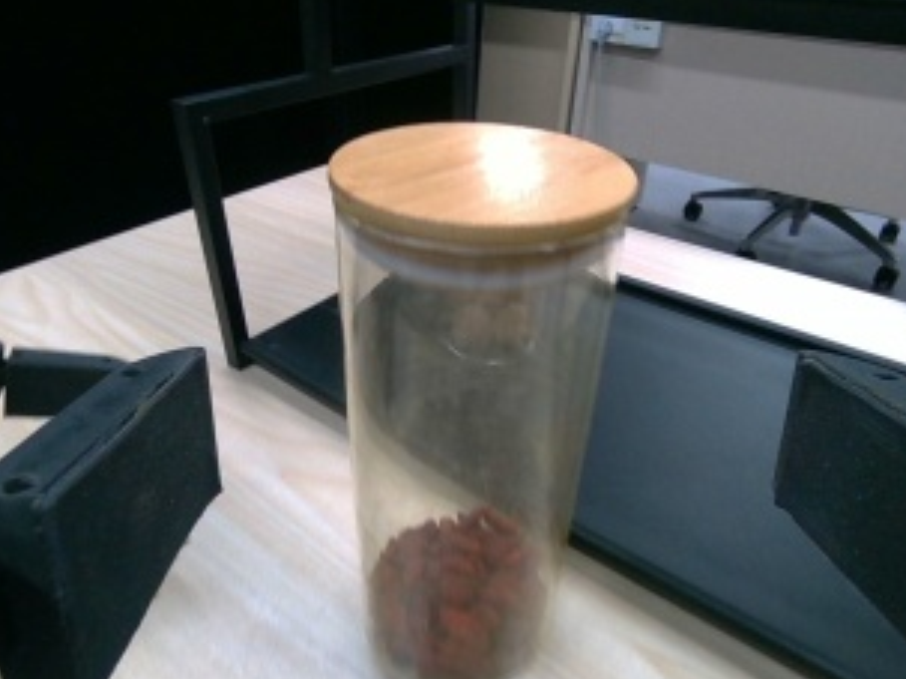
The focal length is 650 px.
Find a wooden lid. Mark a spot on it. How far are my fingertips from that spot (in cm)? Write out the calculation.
Where the fingertips would meet: at (486, 382), depth: about 11.2 cm
Wooden lid: at (461, 183), depth: about 13.3 cm
Ahead = object depth - fingertip depth = 13.3 - 11.2 = 2.1 cm
Right of the fingertips: about -0.3 cm
Down from the fingertips: about -3.9 cm
Total distance = sqrt(ahead^2 + right^2 + down^2) = sqrt(2.1^2 + (-0.3)^2 + (-3.9)^2) = 4.4 cm
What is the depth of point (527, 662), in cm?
20.6
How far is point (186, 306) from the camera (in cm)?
39.7
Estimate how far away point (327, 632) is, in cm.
21.7
